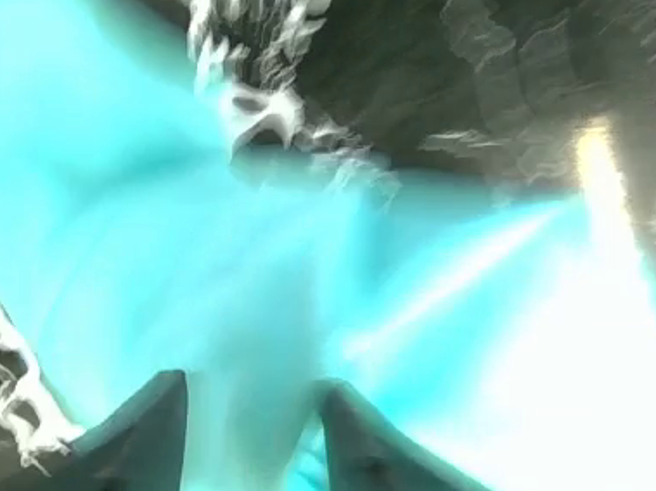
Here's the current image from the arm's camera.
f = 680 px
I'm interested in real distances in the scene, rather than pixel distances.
**Question:** What is the distance between the spot at [563, 21] and the spot at [127, 63], measured point to point? Use a full sentence.
**Answer:** Measured in 3D, the distance from the spot at [563, 21] to the spot at [127, 63] is 13.4 cm.

**Question:** between the spot at [563, 21] and the spot at [435, 291] which is further from camera
Use a full sentence.
**Answer:** Checking the spot at [563, 21] against the spot at [435, 291], the farther from the camera turns out to be the spot at [563, 21].

**Question:** Between the spot at [23, 241] and the spot at [18, 47], how far is it? Use a full sentence.
**Answer:** In the real scene, the spot at [18, 47] and the spot at [23, 241] are separated by 5.7 cm, point to point.

